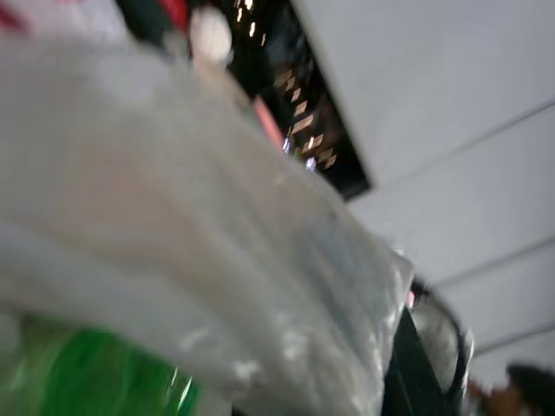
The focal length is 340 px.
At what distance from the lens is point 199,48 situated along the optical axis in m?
0.646

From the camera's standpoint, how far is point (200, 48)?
64.8 centimetres

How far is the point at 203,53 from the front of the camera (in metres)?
0.655
